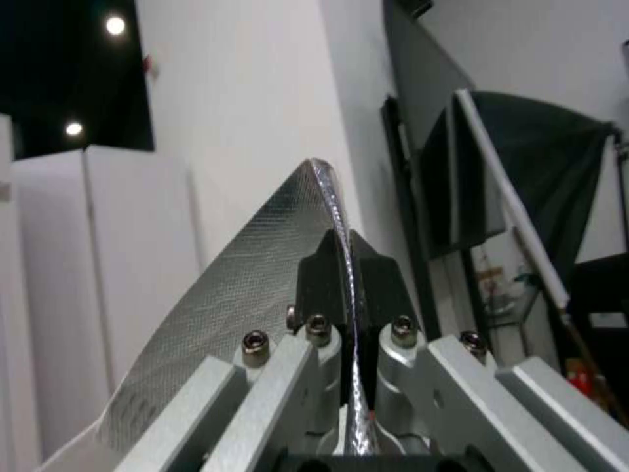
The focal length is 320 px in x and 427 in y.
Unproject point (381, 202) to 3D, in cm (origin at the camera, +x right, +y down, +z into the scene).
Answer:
(21.2, -7.9, 103.7)

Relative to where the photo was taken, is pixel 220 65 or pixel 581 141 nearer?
pixel 581 141

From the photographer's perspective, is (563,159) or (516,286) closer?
(563,159)

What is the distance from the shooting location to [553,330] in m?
2.303

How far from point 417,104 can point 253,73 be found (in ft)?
2.254

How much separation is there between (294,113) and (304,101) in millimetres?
57

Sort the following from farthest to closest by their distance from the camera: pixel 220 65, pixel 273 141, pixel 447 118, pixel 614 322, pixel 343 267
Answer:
pixel 614 322 > pixel 220 65 > pixel 273 141 > pixel 447 118 > pixel 343 267

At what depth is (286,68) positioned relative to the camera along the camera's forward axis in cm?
110.5

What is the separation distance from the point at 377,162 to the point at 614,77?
211.5 centimetres

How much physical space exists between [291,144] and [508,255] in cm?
205.1

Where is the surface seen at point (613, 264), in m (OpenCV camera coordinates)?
(1.938, 0.143, 2.058)

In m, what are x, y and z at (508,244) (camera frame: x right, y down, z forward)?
(1.446, 0.054, 2.381)

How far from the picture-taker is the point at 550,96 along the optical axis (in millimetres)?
2307

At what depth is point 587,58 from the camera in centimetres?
216.4

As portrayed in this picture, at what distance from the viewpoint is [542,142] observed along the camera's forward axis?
1.123 meters

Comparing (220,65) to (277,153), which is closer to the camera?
(277,153)

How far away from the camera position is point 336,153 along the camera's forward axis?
96.6 cm

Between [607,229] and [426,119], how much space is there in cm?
203.4

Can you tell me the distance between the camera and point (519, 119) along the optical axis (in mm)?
1131

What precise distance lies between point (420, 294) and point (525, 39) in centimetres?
227.2

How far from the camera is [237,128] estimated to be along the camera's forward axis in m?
1.313

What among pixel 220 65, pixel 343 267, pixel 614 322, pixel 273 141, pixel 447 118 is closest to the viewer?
pixel 343 267

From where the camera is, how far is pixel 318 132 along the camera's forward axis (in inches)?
39.68
